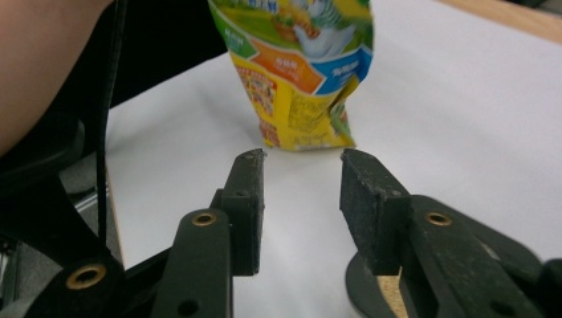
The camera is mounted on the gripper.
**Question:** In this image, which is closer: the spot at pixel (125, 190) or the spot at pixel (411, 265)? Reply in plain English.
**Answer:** It looks like the spot at pixel (411, 265) is nearer.

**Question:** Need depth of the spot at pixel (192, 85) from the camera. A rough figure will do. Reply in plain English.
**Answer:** It's 41cm away.

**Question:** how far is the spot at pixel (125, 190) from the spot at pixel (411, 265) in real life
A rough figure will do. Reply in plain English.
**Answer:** It comes to 33cm.

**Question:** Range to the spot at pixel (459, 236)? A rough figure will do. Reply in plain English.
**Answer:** Roughly 6cm.

